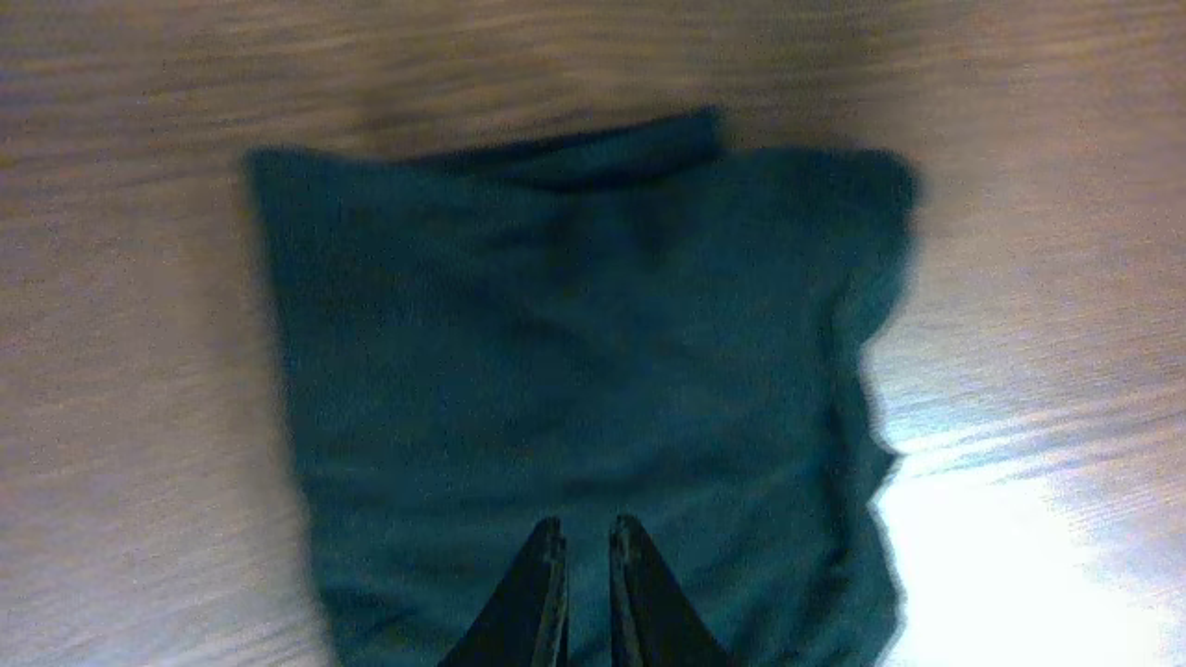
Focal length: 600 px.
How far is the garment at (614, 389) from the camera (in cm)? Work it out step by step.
True size ~ 20.5 cm
Edge pixels: (286, 389), (862, 389)
Apparent size = 862 - 286 = 576 px
Distance = focal length * true size / apparent size = 600 * 20.5 / 576 = 21.4 cm
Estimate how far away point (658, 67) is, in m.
0.211
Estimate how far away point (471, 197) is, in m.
0.197
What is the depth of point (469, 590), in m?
0.202
